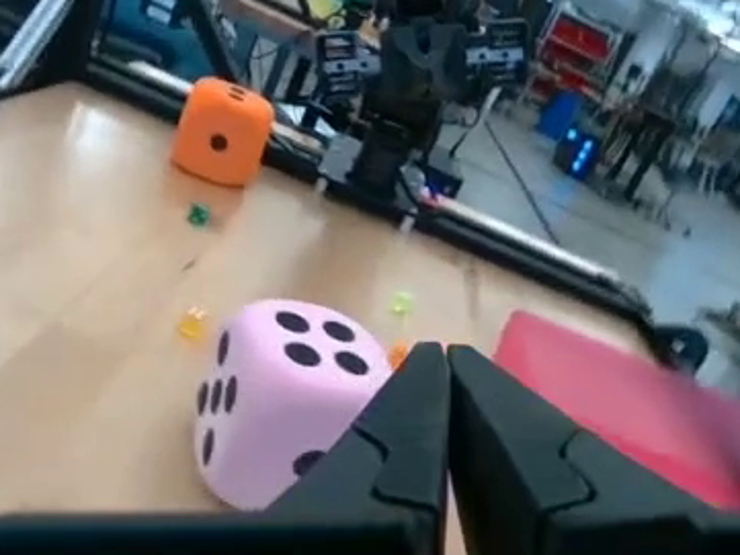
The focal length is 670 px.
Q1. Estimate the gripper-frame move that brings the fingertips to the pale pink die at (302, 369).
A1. 4.8 cm left, 9.1 cm down and 16.1 cm forward

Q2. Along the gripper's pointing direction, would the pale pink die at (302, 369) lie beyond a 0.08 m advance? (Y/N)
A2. Y

